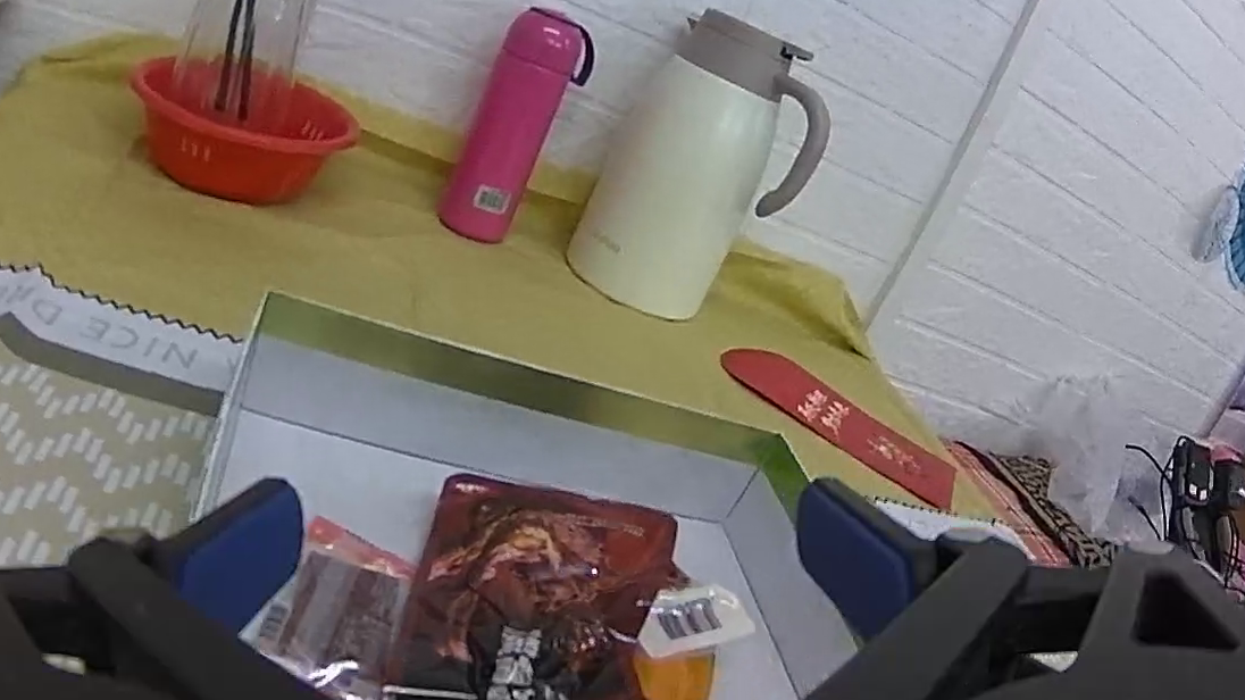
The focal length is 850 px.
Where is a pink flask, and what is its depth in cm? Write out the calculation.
Pixel: (548, 52)
Edge pixels: (472, 239), (564, 16)
Span in pixels = √((564 - 472)² + (239 - 16)²) = 241 px
Physical span ≈ 20.1 cm
Distance = focal length · physical span / span in pixels = 850 · 20.1 / 241 = 70.9 cm
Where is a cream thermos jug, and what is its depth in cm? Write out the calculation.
Pixel: (686, 165)
Edge pixels: (614, 299), (788, 43)
Span in pixels = √((788 - 614)² + (299 - 43)²) = 310 px
Physical span ≈ 26.0 cm
Distance = focal length · physical span / span in pixels = 850 · 26.0 / 310 = 71.3 cm
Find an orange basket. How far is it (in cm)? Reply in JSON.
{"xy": [207, 155], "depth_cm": 54.7}
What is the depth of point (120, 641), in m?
0.074
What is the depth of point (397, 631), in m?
0.294
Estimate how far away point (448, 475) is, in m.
0.408
